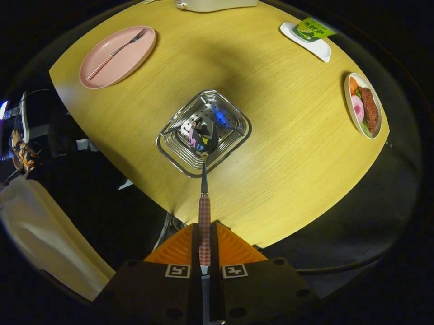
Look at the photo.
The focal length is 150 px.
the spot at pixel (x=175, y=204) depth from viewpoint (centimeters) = 29.2
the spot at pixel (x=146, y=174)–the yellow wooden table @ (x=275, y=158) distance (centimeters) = 25.1
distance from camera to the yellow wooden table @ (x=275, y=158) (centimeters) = 25.7
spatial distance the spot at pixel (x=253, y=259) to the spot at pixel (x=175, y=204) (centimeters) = 24.5
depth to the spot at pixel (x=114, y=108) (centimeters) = 22.3
